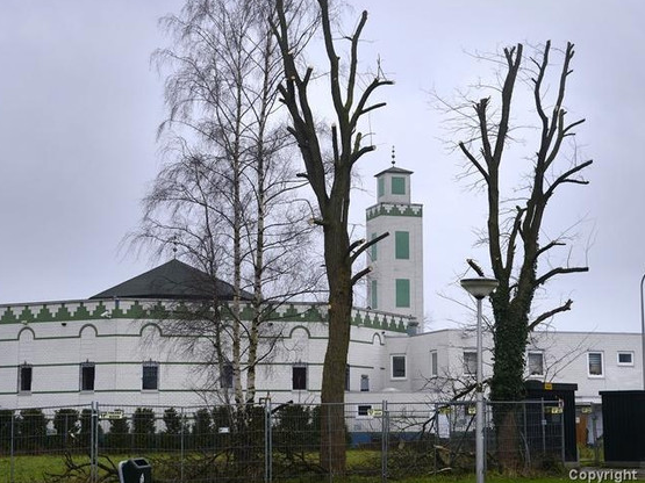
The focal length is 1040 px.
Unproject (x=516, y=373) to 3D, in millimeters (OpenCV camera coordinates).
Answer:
(5591, 3800, 29918)

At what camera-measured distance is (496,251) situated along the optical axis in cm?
3080

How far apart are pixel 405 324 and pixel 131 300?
51.5ft

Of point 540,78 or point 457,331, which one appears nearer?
point 540,78

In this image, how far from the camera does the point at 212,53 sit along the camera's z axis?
32.6 metres

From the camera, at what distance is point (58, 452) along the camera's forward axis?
79.1 feet

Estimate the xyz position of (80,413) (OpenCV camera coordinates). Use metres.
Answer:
(-5.84, 4.17, 25.14)

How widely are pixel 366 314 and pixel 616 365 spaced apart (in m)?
13.0

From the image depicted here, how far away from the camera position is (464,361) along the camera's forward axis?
46445mm

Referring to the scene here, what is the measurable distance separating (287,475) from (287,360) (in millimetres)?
24892

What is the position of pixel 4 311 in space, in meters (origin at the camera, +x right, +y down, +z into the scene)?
(-14.66, 3.24, 47.88)

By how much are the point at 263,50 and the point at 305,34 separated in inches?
85.8

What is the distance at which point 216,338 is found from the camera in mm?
33319

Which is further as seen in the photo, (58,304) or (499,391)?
(58,304)

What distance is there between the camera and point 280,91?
84.4ft

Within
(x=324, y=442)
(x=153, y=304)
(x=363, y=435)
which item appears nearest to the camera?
(x=324, y=442)

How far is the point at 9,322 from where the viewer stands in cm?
4779

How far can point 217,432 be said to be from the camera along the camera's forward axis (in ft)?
76.7

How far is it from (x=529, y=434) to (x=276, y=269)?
9.46 metres

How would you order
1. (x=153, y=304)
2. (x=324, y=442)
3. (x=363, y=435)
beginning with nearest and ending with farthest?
(x=324, y=442) → (x=363, y=435) → (x=153, y=304)

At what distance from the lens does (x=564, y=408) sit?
103ft

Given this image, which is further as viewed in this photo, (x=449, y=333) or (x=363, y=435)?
(x=449, y=333)

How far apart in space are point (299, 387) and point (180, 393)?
5.79 meters
